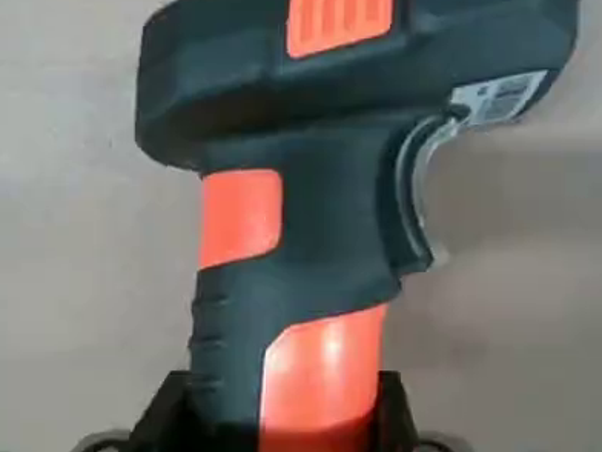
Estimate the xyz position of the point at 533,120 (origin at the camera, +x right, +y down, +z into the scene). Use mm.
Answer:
(71, -32, 177)

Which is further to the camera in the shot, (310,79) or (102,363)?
(102,363)

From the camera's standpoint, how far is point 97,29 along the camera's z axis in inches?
7.33

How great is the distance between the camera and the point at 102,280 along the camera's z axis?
0.196 m

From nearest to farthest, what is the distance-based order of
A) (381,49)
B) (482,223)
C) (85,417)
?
(381,49), (482,223), (85,417)

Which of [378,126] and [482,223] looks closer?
[378,126]

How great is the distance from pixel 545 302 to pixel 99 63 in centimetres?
15.8

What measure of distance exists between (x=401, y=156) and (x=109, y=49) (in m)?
0.113

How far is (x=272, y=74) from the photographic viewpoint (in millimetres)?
108

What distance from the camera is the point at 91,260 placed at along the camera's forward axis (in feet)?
0.643

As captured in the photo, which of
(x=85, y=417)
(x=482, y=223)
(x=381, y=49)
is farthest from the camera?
(x=85, y=417)

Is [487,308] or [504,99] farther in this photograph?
[487,308]

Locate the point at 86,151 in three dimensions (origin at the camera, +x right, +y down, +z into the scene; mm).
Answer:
(-68, -24, 191)

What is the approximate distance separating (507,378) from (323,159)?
11.0cm

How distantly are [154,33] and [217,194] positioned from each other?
3.5 centimetres

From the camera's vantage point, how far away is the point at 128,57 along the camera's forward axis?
18.7cm

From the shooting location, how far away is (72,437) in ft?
0.671

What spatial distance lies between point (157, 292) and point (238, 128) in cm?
9.2

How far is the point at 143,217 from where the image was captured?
0.192 m

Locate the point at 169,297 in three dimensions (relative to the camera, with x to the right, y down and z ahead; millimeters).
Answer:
(-42, 23, 195)

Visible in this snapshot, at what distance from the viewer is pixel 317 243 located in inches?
4.76

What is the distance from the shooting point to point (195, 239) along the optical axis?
0.630 feet

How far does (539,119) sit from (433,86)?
0.277 feet
